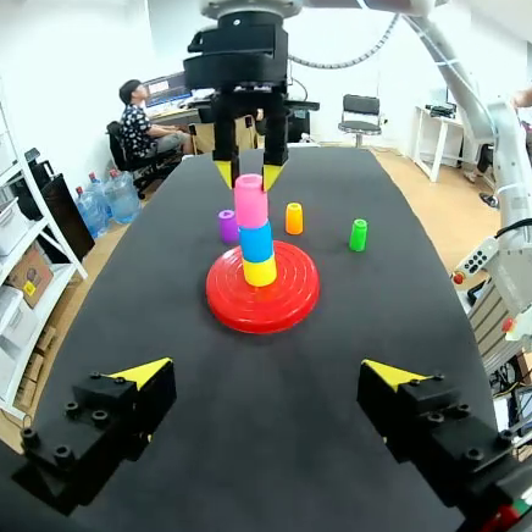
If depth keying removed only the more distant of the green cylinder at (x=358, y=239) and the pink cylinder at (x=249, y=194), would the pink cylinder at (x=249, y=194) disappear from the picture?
no
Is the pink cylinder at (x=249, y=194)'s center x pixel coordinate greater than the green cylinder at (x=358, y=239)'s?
no
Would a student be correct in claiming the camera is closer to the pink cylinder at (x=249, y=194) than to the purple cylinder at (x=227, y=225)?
yes
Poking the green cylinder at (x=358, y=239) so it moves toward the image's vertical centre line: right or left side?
right
